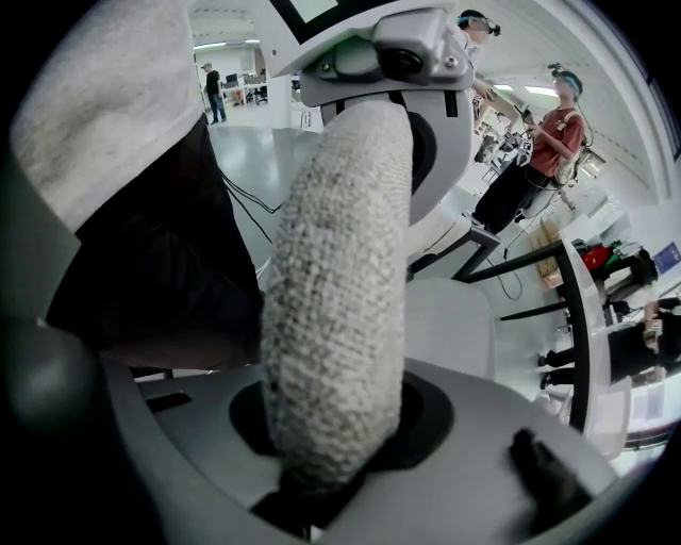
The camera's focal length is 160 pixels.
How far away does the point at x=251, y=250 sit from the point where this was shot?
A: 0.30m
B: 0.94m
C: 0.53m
B
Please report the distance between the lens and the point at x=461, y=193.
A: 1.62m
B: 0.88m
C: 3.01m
A
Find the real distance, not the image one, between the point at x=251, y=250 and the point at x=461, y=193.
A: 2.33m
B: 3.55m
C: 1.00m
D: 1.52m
A
